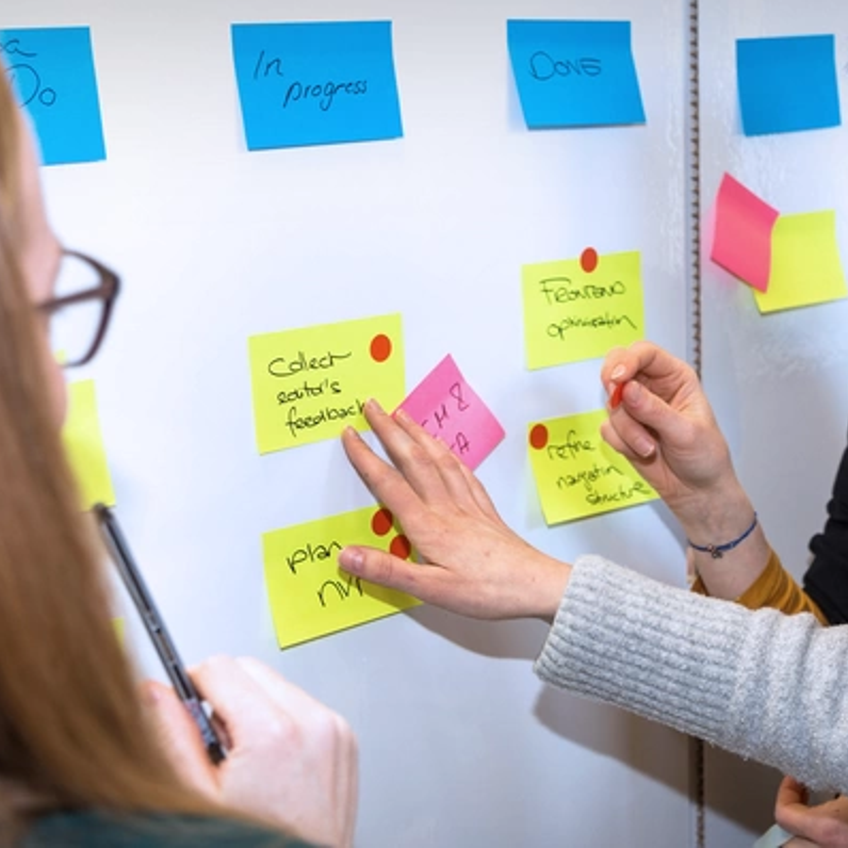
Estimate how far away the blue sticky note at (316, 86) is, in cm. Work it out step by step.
Edge pixels: (236, 83), (397, 83)
Real size ≈ 11.8 cm
Size in the image = 397 - 236 = 161 px
Focal length ≈ 1260 px
Depth = focal length * real size / size in the image = 1260 * 11.8 / 161 = 92.3 cm
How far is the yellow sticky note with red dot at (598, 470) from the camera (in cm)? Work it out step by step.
Edge pixels: (545, 523), (658, 495)
Real size ≈ 10.8 cm
Size in the image = sqrt((658 - 545)^2 + (523 - 495)^2) = 116 px
Depth = focal length * real size / size in the image = 1260 * 10.8 / 116 = 117.3 cm
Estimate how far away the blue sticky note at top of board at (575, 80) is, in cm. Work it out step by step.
Edge pixels: (511, 72), (637, 73)
Real size ≈ 10.9 cm
Size in the image = sqrt((637 - 511)^2 + (73 - 72)^2) = 126 px
Depth = focal length * real size / size in the image = 1260 * 10.9 / 126 = 109.0 cm
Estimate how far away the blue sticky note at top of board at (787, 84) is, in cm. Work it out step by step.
Edge pixels: (736, 84), (838, 84)
Real size ≈ 10.5 cm
Size in the image = 838 - 736 = 102 px
Depth = focal length * real size / size in the image = 1260 * 10.5 / 102 = 129.7 cm
